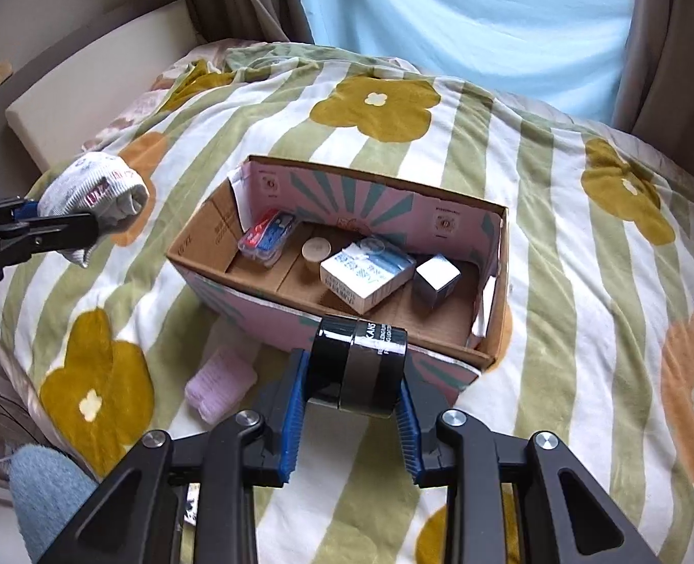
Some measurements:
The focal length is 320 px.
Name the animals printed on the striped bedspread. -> No animals; it has flowers
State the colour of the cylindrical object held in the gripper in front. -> Mostly black
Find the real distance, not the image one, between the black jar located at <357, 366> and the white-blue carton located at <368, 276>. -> approx. 217 millimetres
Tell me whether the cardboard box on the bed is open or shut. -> The cardboard box is open.
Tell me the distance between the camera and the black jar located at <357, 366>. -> approx. 101 millimetres
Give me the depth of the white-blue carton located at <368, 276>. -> approx. 315 millimetres
